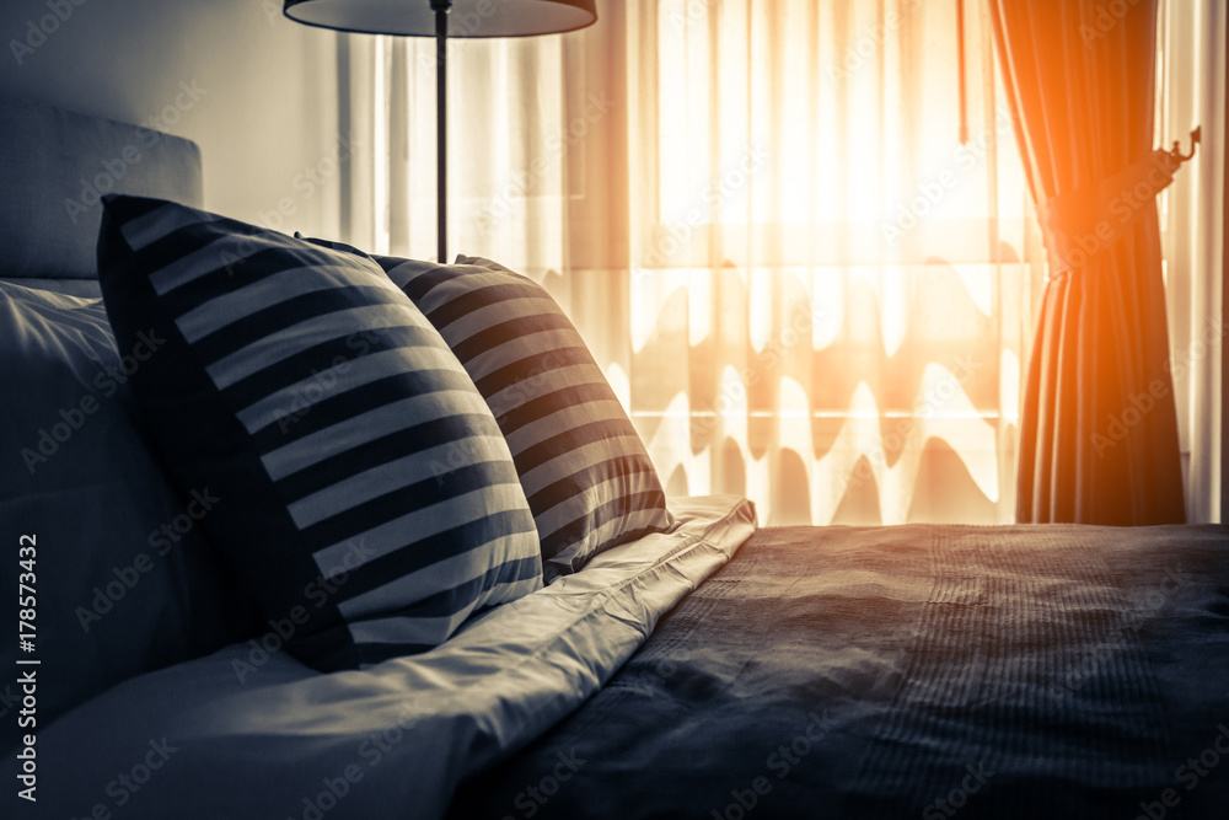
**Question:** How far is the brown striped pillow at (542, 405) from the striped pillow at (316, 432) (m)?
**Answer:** 0.42m

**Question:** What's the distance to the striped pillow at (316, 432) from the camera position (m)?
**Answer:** 1.40m

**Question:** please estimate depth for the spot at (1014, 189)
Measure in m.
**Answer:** 3.14m

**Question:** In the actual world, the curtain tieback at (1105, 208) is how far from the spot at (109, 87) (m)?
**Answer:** 1.89m

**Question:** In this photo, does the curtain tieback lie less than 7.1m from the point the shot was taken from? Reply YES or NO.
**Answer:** YES

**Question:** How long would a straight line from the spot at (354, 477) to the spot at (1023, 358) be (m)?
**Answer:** 2.08m

